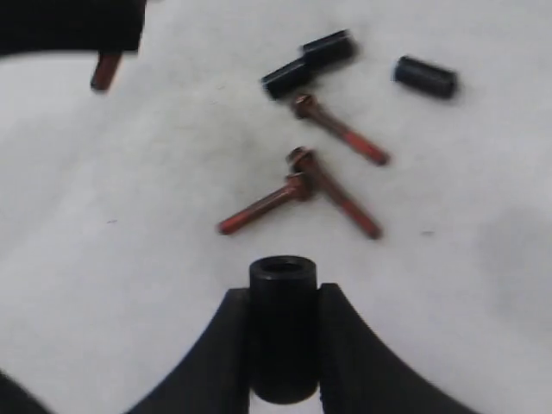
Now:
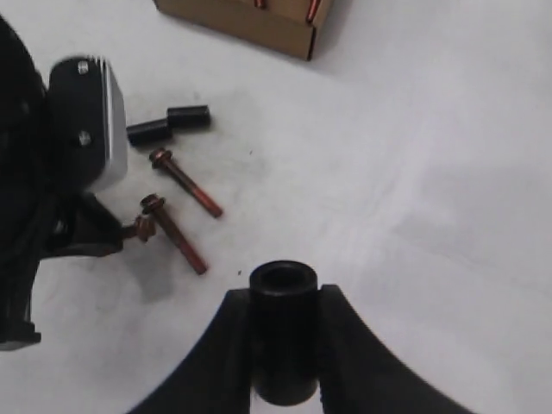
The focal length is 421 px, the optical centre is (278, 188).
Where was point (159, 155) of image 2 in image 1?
[299, 101]
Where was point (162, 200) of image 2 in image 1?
[310, 153]
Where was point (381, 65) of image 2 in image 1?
out of view
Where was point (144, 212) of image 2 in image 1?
[295, 170]
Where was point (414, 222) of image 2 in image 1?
out of view
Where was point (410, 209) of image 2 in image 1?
out of view
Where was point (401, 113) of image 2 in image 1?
out of view
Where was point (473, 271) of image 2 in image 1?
out of view
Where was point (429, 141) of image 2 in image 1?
out of view
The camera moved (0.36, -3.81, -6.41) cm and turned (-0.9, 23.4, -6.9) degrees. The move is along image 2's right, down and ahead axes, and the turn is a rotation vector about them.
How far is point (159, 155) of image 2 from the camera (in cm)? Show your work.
In image 1: (299, 101)
Lens distortion: small
Without the rotation = (299, 101) rotated by (0.9, -23.4, 6.9) degrees = (132, 81)
Parallax in y = 81 − 155 = -74 px
Pixels from centre = 81 − 188 = -107 px
Depth = (focal length × move down − pixels from centre × move ahead) / parallax = (421 × (-3.81) − (-107) × (-6.41)) / (-74) = (-1604.01 − 685.87) / (-74) = -2289.88 / (-74) = 30.9 cm
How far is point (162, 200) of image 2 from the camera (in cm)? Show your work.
In image 1: (310, 153)
Lens distortion: small
Without the rotation = (310, 153) rotated by (0.9, -23.4, 6.9) degrees = (138, 138)
Parallax in y = 138 − 200 = -62 px
Pixels from centre = 138 − 188 = -50 px
Depth = (focal length × move down − pixels from centre × move ahead) / parallax = (421 × (-3.81) − (-50) × (-6.41)) / (-62) = (-1604.01 − 320.5) / (-62) = -1924.51 / (-62) = 31.0 cm
